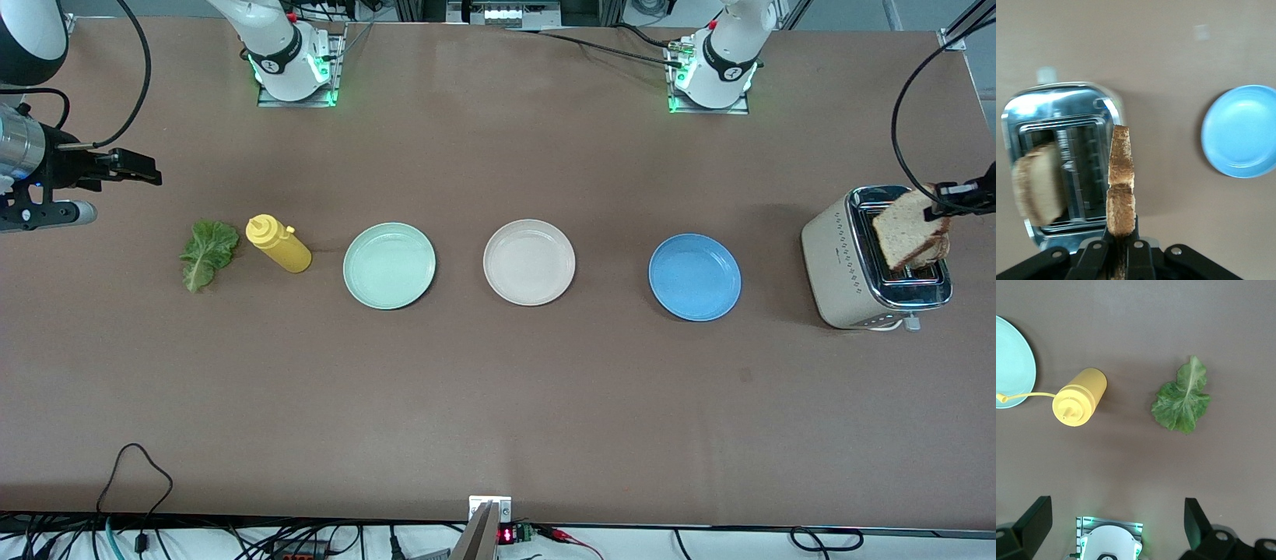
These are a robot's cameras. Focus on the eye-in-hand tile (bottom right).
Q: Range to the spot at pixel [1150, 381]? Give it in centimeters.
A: 49.0 cm
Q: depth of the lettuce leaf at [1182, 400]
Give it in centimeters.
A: 48.4 cm
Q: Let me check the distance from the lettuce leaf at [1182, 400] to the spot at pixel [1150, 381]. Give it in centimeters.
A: 7.9 cm
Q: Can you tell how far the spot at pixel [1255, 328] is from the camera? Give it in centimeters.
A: 43.5 cm
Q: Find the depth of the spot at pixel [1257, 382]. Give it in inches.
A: 18.8 in
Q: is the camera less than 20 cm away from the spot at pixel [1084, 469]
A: no
